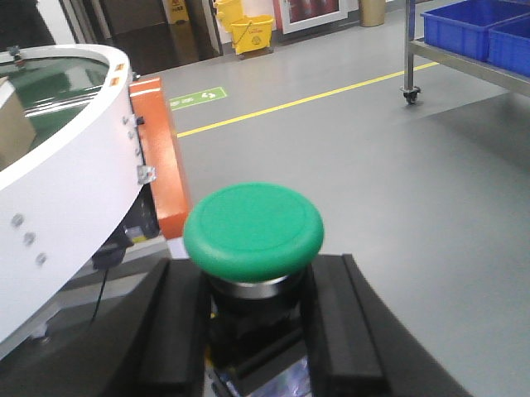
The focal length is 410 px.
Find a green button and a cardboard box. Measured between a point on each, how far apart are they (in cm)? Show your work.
Green button: pixel (254, 231), depth ≈ 10.1 cm
Cardboard box: pixel (17, 132), depth ≈ 86.9 cm
Gap in the image plane ≈ 51.2 cm
Depth gap = 86.9 − 10.1 = 76.8 cm
Straight-line distance = √(gap in the image plane² + depth gap²) = √(51.2² + 76.8²) = 92.3 cm
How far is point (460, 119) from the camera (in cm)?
225.2
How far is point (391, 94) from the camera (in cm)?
269.9
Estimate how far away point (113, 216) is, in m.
0.921
